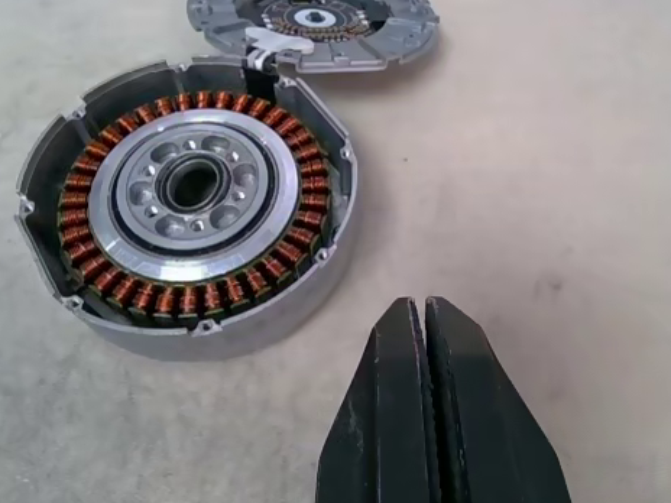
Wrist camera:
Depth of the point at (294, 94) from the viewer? 173 mm
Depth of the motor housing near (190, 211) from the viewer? 148 mm
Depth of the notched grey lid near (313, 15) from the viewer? 211 mm
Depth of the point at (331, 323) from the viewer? 150 mm
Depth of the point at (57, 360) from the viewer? 143 mm
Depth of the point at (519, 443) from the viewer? 67 mm
